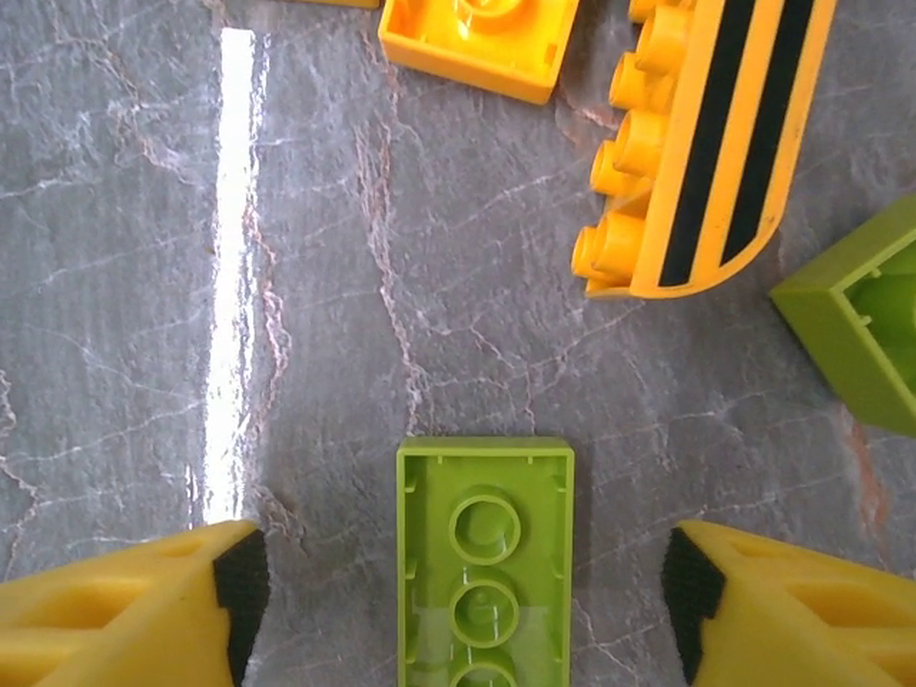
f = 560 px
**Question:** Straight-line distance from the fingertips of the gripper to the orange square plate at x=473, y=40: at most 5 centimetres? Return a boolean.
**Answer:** False

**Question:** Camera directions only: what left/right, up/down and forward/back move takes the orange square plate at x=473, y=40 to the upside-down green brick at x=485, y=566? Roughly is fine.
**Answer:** Right by 0 centimetres / down by 10 centimetres / forward by 1 centimetre

